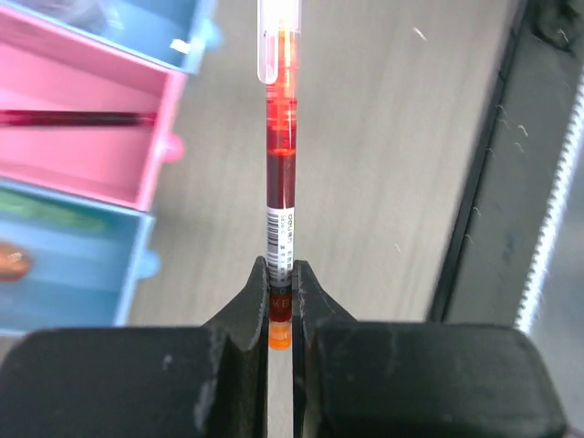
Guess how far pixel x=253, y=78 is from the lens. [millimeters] Roughly 269 mm.
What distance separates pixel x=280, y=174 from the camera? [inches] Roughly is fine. Roughly 4 in from the viewpoint.
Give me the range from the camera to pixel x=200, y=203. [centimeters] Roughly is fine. I'd say 27 cm.
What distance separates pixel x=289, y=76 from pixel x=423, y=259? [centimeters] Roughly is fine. I'd say 29 cm.
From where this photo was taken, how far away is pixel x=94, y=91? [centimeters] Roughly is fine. 23 cm, roughly.
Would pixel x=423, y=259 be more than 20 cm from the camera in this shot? Yep
